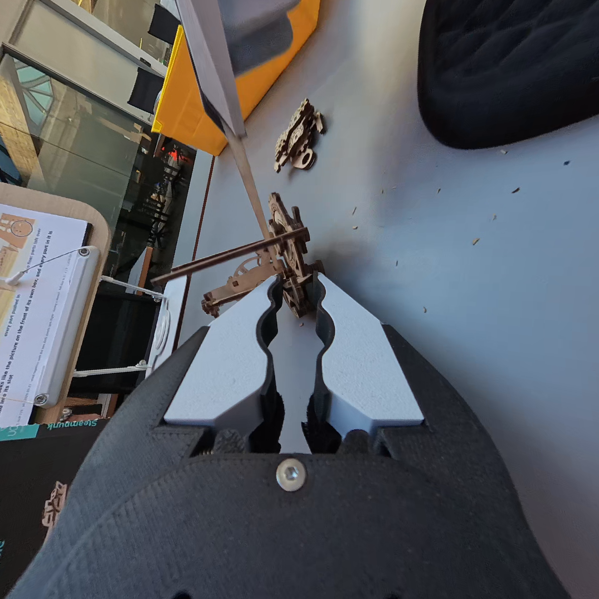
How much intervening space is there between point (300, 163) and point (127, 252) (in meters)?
4.97

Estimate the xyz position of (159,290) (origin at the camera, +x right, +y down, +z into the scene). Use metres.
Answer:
(-0.753, -0.048, 1.356)

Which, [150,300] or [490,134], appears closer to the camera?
[490,134]

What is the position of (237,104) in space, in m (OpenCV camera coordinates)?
(-0.030, -0.095, 0.122)

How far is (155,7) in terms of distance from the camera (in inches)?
94.45

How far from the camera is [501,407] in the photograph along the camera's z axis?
8.6cm

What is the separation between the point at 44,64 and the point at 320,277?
5467 millimetres

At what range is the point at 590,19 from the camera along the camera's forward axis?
2.93 inches

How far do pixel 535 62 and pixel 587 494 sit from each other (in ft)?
0.43

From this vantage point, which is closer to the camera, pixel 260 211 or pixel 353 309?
pixel 353 309

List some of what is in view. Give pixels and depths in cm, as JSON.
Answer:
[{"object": "black bag", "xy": [512, 65], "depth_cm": 8.8}]

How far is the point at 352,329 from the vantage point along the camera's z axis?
3.67 inches

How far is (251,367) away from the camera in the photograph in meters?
0.08

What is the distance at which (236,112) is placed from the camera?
12.4cm

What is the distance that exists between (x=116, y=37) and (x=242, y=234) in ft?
18.43

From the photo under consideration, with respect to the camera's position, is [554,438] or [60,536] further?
[554,438]

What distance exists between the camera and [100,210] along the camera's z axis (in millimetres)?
3811

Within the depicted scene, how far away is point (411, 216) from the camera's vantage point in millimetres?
128
